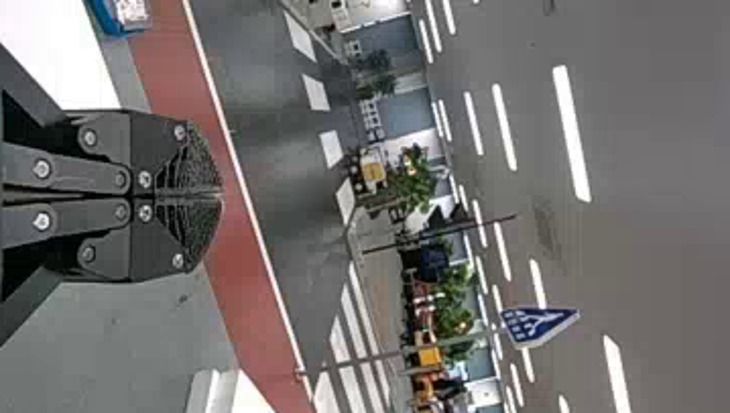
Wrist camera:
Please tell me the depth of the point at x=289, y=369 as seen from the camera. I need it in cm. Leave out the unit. 324.5
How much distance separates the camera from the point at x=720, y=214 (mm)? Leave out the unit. 2357
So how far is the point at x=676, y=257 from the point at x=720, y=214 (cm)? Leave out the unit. 64.0
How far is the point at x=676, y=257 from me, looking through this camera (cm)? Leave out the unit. 290.7
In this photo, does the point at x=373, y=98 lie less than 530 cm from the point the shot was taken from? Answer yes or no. No
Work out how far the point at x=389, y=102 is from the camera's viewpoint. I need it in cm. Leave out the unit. 1277.5
